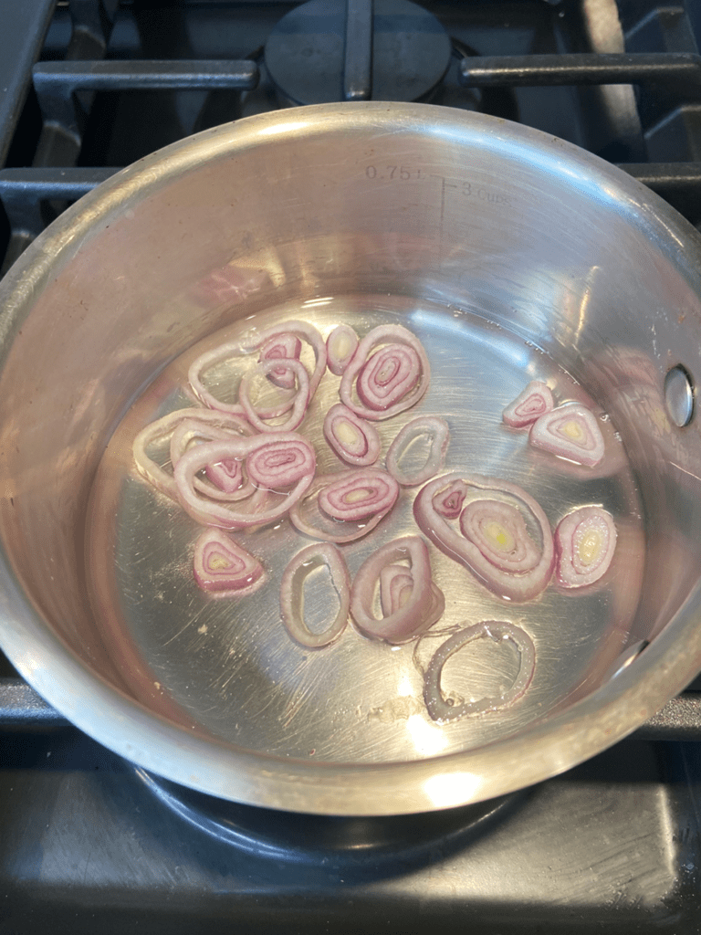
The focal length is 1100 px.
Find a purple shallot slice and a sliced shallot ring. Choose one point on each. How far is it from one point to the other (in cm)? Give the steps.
Purple shallot slice: at (245, 507), depth: about 30.5 cm
Sliced shallot ring: at (472, 551), depth: about 29.1 cm
Difference in the image plane: about 6.3 cm
Depth difference = 30.5 - 29.1 = 1.4 cm
Total distance = sqrt(difference in the image plane^2 + depth difference^2) = sqrt(6.3^2 + 1.4^2) = 6.5 cm
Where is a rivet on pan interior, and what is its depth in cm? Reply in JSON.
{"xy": [678, 396], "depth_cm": 28.3}
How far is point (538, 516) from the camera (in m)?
0.300
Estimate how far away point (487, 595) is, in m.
0.290
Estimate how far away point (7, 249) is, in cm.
31.5
